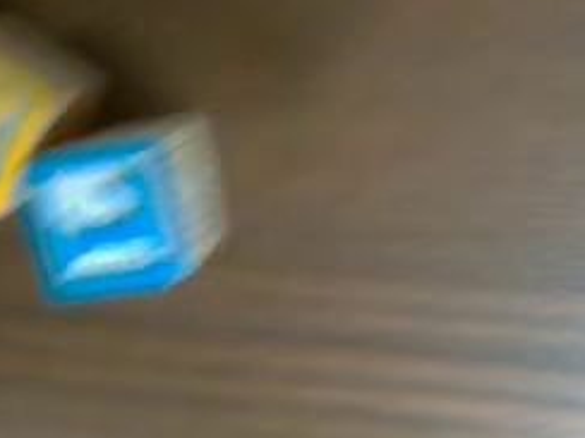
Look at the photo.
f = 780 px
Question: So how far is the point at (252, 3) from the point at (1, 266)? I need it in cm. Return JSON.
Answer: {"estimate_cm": 9.3}

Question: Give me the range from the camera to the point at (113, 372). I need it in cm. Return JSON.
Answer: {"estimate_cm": 20.1}

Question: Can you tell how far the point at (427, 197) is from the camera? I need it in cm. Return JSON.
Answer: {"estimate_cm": 17.5}

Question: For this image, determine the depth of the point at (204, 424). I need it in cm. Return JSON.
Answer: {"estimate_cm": 20.1}

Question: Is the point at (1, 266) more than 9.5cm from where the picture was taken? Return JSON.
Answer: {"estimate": true}

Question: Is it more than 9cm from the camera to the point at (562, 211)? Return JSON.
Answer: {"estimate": true}

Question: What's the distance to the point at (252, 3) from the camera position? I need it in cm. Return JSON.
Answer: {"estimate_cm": 16.8}

